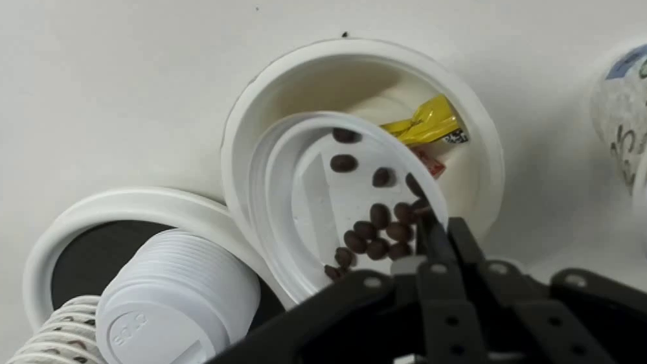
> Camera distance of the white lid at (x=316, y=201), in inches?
7.8
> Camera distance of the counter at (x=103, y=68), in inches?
12.5
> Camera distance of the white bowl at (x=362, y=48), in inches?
8.8
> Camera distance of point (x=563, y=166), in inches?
11.2
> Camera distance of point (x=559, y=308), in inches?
3.9
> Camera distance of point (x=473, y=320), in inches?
3.8
